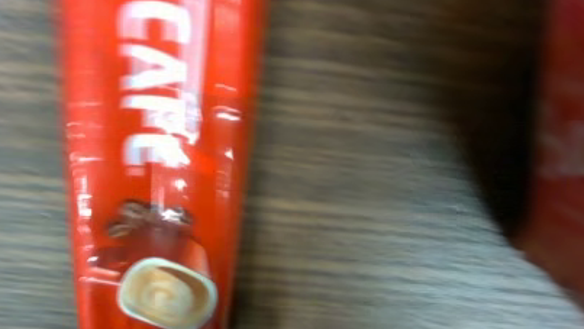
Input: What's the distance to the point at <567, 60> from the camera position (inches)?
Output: From where the picture was taken, the point at <567, 60> is about 2.9in away.
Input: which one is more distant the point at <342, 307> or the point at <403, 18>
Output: Given the point at <342, 307> and the point at <403, 18>, the farther one from the lens is the point at <342, 307>.
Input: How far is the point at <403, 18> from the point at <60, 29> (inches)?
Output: distance from the point at <403, 18> to the point at <60, 29> is roughly 2.2in
